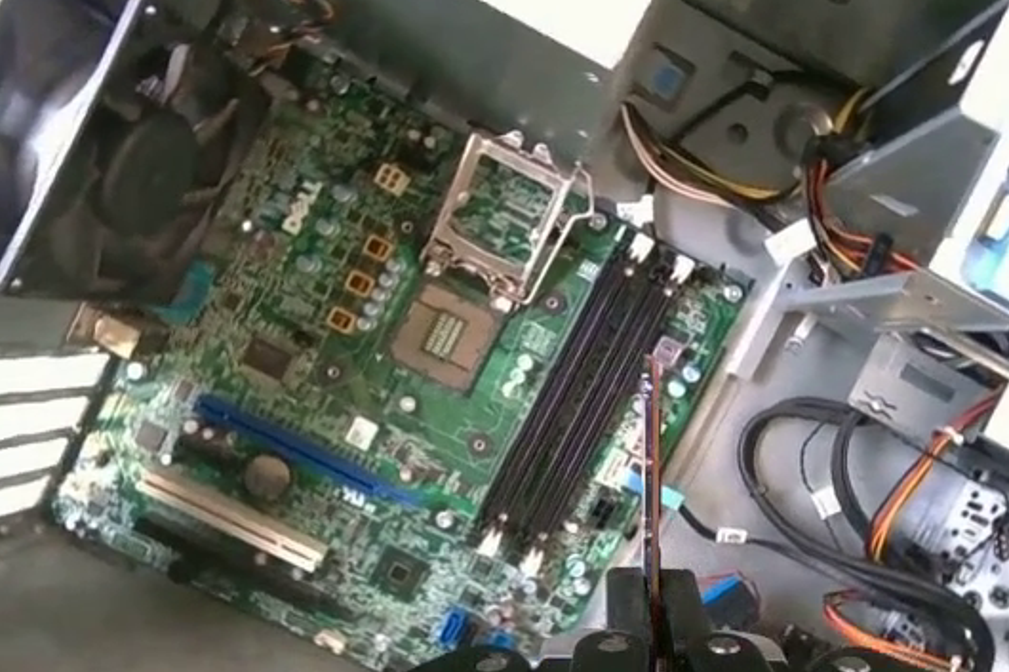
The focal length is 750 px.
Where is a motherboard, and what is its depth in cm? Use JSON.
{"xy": [372, 444], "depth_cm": 35.2}
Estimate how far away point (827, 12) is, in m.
0.30
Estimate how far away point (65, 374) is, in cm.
31.0
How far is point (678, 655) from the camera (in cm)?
12.2
